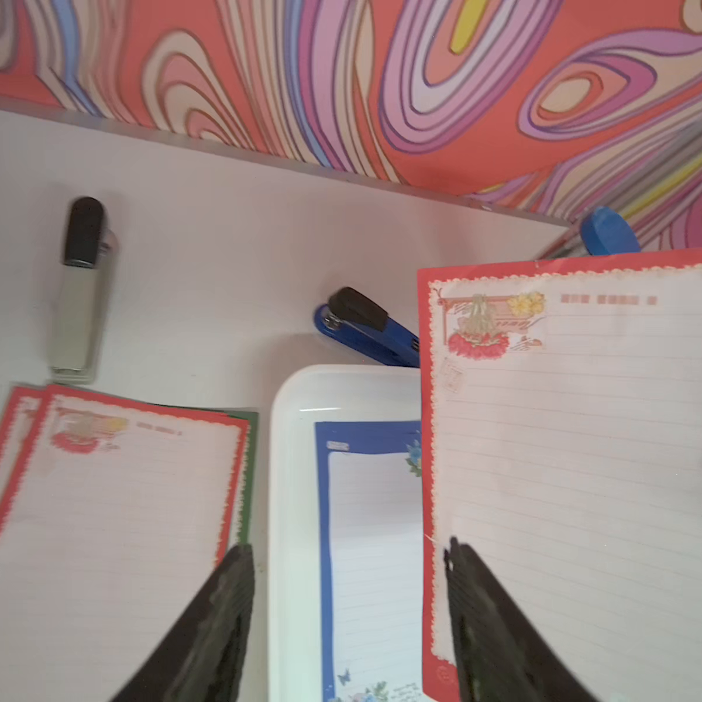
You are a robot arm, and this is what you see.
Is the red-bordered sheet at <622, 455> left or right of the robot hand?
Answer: Right.
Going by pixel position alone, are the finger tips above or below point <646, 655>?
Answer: Above.
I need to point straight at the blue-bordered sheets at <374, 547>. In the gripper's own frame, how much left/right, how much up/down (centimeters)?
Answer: 2.6 centimeters to the right and 25.4 centimeters down.
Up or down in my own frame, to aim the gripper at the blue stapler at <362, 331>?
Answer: Down.
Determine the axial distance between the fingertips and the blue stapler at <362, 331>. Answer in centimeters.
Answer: ~34.6 centimeters.
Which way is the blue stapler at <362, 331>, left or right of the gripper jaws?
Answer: Right.
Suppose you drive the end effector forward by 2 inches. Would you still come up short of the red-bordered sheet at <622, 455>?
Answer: Yes.
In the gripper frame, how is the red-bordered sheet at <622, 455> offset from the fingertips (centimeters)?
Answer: 13.1 centimeters to the right, 4.0 centimeters down and 8.2 centimeters forward.
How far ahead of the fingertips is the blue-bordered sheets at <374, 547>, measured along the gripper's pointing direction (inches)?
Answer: ~7.8 inches.
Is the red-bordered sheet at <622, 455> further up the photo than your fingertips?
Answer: Yes.
